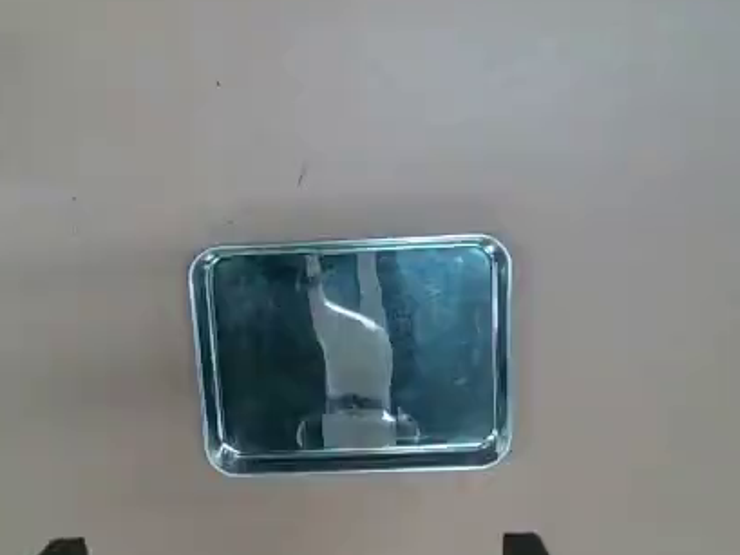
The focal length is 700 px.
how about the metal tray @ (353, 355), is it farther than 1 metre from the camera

Nope.

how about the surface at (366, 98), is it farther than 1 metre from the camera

Nope.

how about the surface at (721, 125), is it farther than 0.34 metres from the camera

Yep.

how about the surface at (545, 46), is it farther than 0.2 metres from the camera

Yep.

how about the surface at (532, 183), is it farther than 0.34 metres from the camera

Yep.

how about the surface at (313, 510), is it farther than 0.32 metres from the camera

Yep.

